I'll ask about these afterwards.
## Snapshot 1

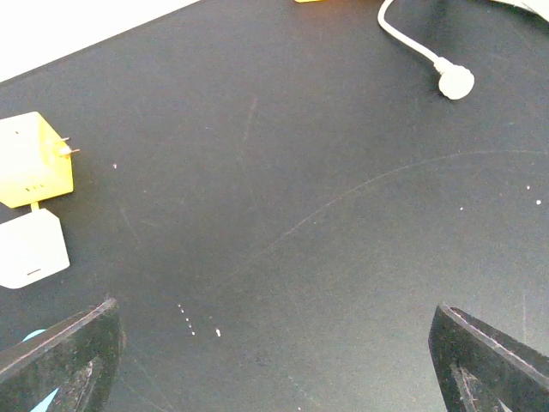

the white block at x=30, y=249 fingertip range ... 0.278 metres
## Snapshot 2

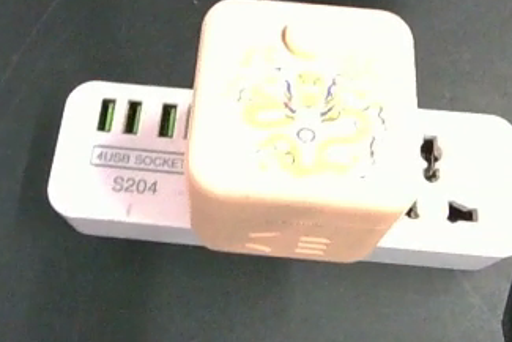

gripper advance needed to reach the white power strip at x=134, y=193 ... 0.098 metres
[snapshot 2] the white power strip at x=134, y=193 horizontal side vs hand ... left
